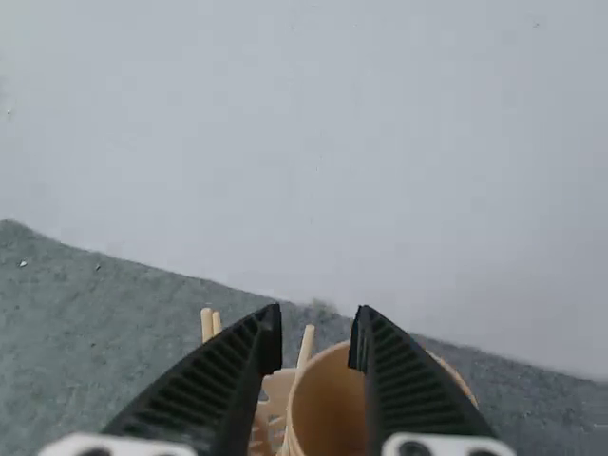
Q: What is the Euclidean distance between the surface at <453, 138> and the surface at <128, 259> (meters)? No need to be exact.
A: About 0.46 m.
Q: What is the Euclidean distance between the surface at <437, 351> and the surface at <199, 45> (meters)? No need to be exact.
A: About 0.40 m.
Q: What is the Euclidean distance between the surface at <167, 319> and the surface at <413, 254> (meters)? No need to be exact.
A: About 0.29 m.
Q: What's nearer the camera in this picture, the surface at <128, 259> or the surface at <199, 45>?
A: The surface at <199, 45>.
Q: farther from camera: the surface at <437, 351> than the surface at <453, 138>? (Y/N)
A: Y.
